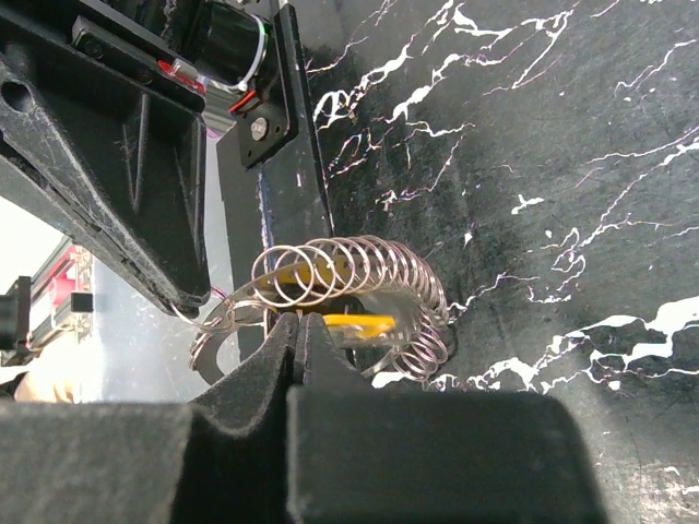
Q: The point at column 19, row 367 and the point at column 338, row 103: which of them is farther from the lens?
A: The point at column 19, row 367, it's more distant.
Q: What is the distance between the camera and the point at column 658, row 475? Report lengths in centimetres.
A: The point at column 658, row 475 sits about 18.9 cm away.
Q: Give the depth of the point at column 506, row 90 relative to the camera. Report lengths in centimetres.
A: The camera is 25.3 cm from the point at column 506, row 90.
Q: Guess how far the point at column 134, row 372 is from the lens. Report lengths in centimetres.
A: I'd estimate 55.3 cm.
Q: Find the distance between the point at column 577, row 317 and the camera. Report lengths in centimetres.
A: 21.6 cm.
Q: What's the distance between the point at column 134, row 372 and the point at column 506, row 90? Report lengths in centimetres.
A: Somewhere around 50.5 cm.
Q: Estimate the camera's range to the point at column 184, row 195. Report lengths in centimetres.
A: 17.0 cm, roughly.
